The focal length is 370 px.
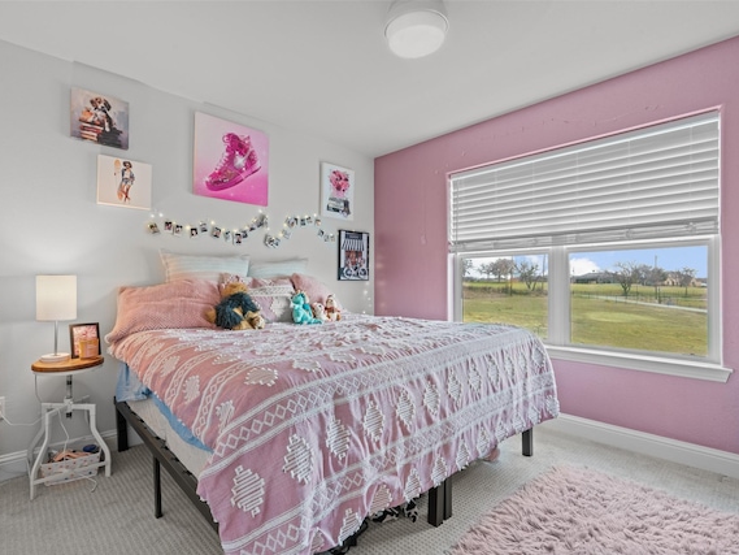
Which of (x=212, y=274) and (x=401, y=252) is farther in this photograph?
(x=401, y=252)

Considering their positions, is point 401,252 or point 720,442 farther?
point 401,252

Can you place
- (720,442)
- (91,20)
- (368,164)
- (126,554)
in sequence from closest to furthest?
(126,554)
(91,20)
(720,442)
(368,164)

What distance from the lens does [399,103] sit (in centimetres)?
291

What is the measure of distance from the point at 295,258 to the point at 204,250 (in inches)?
33.5

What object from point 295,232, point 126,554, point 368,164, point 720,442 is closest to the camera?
point 126,554

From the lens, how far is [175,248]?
2.71m

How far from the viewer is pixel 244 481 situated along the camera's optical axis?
988mm

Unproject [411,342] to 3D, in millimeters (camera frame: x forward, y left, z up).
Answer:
(1733, -189, -300)

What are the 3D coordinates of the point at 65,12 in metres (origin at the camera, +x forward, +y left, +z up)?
(1.84, 1.55, 1.35)

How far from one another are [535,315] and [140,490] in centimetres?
294

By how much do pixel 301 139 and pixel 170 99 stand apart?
1.16 m

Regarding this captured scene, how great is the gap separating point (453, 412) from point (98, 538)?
5.23 ft

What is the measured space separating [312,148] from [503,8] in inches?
82.6

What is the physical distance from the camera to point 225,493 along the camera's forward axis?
98 cm

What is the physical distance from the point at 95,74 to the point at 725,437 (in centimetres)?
441

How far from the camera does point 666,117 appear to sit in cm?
244

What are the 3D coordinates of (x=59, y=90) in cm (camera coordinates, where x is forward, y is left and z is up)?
(221, 190, 114)

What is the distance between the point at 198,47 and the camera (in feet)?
7.06

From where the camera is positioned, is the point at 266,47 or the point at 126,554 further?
the point at 266,47

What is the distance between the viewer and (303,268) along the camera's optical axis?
11.1 feet

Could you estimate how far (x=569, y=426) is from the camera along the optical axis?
279 cm

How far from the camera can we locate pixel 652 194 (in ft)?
8.32
